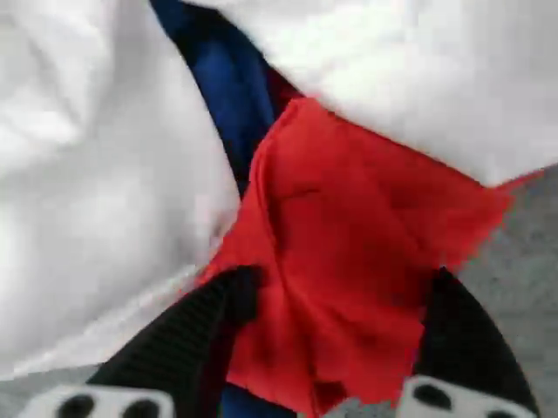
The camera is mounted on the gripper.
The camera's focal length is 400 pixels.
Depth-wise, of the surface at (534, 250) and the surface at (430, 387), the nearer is the surface at (430, 387).
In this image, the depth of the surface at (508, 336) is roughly 0.18 meters.
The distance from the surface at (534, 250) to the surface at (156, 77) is 0.15 meters.
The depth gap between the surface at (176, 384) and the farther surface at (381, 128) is 0.04 meters.
